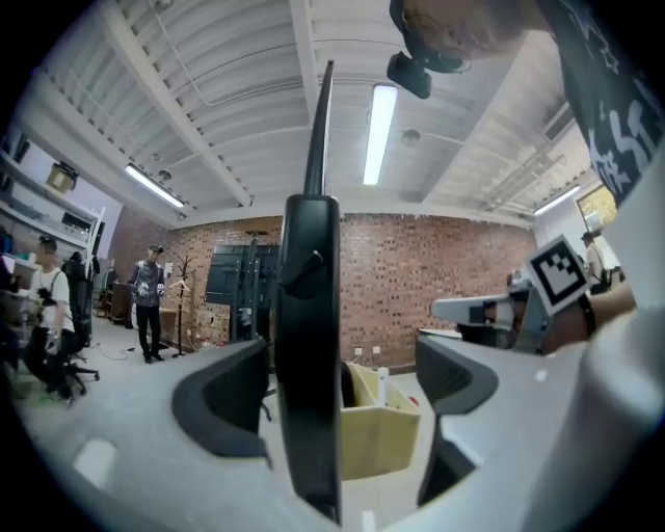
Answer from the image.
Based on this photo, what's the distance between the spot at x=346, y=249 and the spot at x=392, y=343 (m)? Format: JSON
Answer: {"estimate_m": 1.24}
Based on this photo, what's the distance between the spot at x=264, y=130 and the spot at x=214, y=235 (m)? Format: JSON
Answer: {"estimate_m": 1.74}
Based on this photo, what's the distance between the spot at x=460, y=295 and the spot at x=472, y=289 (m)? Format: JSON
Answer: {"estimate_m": 0.22}
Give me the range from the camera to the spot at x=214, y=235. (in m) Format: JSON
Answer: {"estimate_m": 2.08}
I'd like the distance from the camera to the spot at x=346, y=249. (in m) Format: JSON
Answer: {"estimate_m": 1.93}
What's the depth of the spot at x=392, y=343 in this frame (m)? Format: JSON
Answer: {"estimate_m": 1.63}
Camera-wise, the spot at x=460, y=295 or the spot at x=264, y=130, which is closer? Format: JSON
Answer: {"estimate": "spot at x=264, y=130"}
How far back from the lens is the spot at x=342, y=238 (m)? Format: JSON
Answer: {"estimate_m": 1.96}
